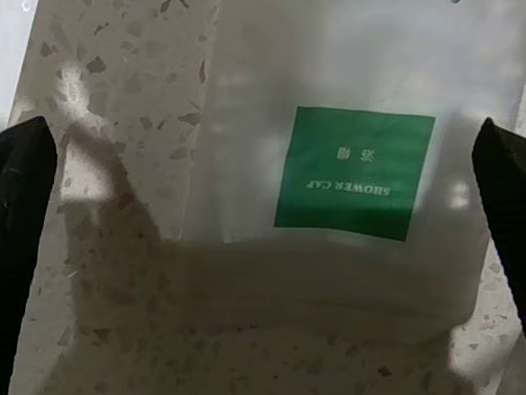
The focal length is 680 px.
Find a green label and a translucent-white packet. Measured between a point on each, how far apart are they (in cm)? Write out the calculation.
Green label: at (356, 155), depth ≈ 13.9 cm
Translucent-white packet: at (370, 58), depth ≈ 12.8 cm
Difference in the image plane ≈ 1.8 cm
Depth difference = 13.9 - 12.8 = 1.1 cm
Straight-line distance = sqrt(difference in the image plane^2 + depth difference^2) = sqrt(1.8^2 + 1.1^2) = 2.1 cm
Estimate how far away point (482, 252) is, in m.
0.151
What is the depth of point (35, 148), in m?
0.114
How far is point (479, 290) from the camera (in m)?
0.159
